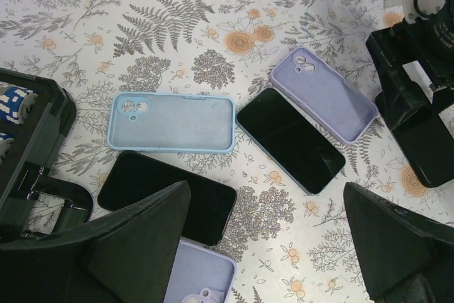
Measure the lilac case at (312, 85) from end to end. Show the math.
Physical size: about 15.4 cm
Edges: (283, 60), (365, 129)
Apparent size = sqrt((365 - 283)^2 + (129 - 60)^2) = 107 px
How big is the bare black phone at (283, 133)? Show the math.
Physical size: about 14.5 cm
Edges: (251, 101), (330, 180)
Apparent size = sqrt((330 - 251)^2 + (180 - 101)^2) = 112 px
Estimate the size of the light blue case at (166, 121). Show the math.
Physical size: about 15.4 cm
Edges: (109, 120), (234, 124)
Apparent size = sqrt((234 - 109)^2 + (124 - 120)^2) = 125 px
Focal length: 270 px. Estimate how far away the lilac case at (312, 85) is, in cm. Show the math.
Distance = focal length * physical size / apparent size = 270 * 15.4 / 107 = 38.9 cm
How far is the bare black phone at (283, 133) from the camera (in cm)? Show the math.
Distance = focal length * physical size / apparent size = 270 * 14.5 / 112 = 35.0 cm
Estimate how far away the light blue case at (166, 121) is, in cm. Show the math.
Distance = focal length * physical size / apparent size = 270 * 15.4 / 125 = 33.3 cm
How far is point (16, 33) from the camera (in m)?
0.351
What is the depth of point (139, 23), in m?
0.380
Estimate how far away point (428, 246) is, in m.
0.070
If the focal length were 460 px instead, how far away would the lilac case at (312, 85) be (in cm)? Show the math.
Distance = focal length * physical size / apparent size = 460 * 15.4 / 107 = 66.2 cm
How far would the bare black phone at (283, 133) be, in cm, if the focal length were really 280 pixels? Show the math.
Distance = focal length * physical size / apparent size = 280 * 14.5 / 112 = 36.2 cm
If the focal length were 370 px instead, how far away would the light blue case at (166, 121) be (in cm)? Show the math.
Distance = focal length * physical size / apparent size = 370 * 15.4 / 125 = 45.6 cm
